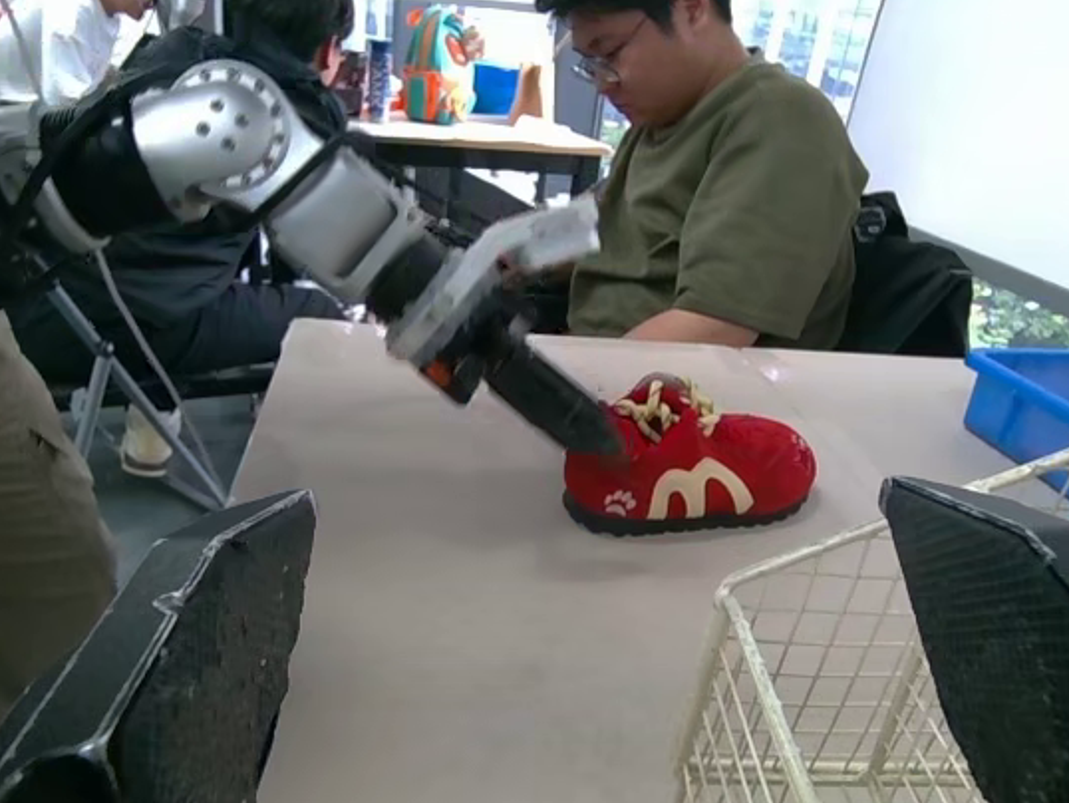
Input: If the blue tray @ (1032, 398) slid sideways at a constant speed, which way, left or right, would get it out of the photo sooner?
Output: right
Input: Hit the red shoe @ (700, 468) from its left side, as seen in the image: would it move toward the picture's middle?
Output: no
